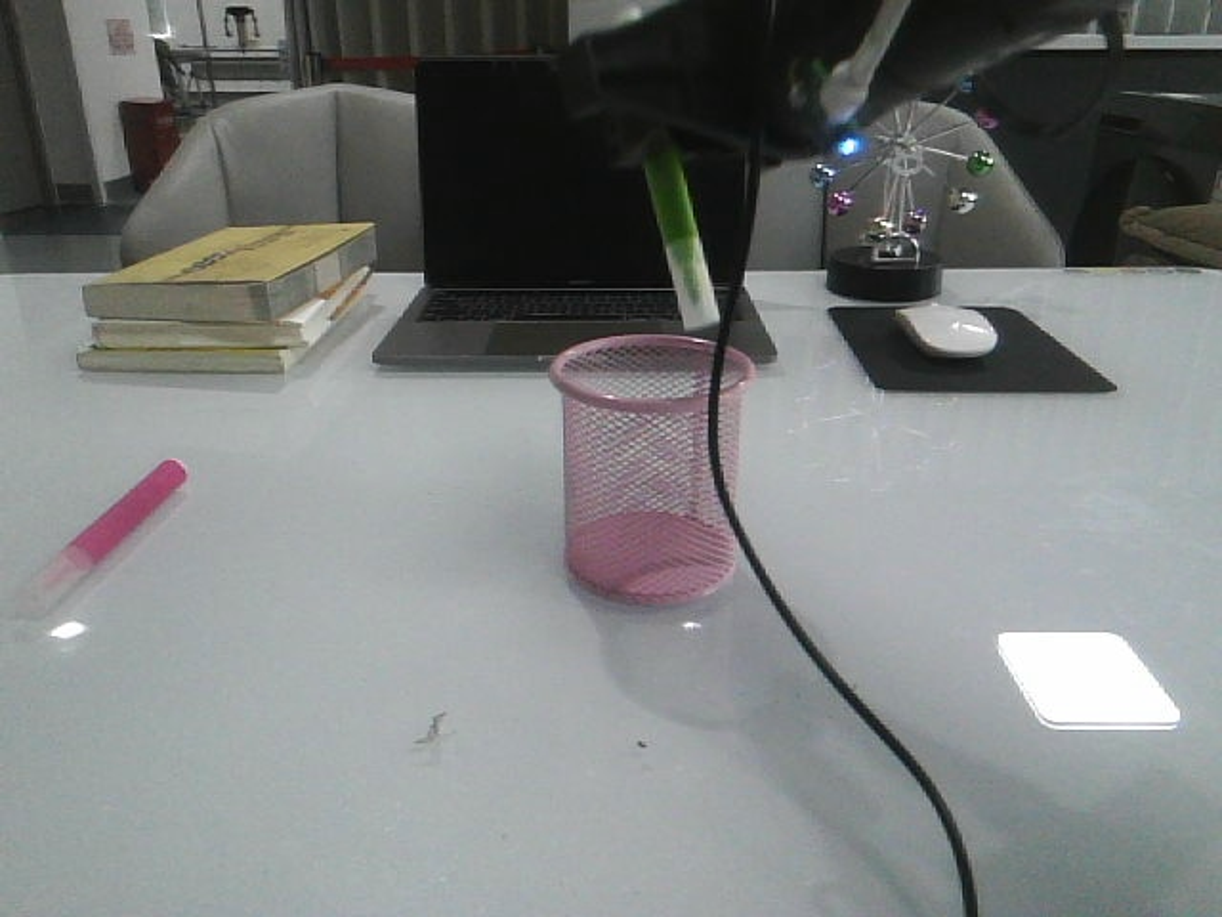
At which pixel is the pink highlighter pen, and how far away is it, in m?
(121, 518), 0.461 m
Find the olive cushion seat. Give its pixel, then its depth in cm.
(1173, 235), 158.6 cm
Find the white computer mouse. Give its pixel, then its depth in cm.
(948, 331), 69.2 cm
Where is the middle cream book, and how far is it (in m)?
(296, 325), 0.697 m
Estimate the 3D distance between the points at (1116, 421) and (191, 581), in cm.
54.7
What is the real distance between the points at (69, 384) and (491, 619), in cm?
44.4
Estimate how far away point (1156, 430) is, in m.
0.584
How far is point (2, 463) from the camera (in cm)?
55.1
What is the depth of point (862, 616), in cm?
40.8
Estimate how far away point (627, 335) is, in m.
0.448
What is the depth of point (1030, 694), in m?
0.359
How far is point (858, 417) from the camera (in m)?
0.605
